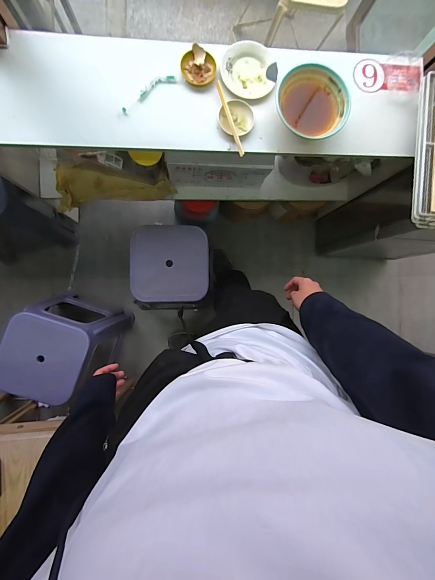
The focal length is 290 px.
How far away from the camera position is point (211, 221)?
1291 mm

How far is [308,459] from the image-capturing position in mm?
208

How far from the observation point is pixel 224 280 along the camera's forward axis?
1319 mm

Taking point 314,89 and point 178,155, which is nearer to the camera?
point 314,89

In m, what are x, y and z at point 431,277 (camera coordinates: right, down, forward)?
(1.145, -0.067, 1.553)

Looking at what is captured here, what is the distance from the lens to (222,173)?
1.006m

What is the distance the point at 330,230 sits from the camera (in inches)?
57.80

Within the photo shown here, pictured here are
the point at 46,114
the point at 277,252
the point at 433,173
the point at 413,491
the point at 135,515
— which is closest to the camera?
the point at 413,491

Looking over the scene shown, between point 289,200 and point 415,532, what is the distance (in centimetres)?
119.1

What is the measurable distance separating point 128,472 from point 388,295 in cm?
162.4

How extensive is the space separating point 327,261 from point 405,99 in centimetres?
80.9

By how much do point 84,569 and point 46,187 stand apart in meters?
1.188

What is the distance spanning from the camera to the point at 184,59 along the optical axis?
74.1 cm

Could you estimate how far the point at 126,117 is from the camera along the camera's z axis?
0.738 metres

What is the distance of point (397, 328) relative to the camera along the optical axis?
1555 millimetres

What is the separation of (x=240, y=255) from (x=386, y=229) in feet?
2.271

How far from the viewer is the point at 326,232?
1.485m

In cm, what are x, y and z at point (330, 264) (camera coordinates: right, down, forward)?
(58.6, -13.5, 151.2)

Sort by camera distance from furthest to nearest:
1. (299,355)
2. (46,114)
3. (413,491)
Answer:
1. (46,114)
2. (299,355)
3. (413,491)

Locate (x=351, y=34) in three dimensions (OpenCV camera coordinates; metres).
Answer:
(0.705, -1.341, 1.525)

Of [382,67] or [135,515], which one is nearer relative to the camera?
[135,515]

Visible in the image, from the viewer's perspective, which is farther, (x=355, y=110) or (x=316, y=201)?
(x=316, y=201)

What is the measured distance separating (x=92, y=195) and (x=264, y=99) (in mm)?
663
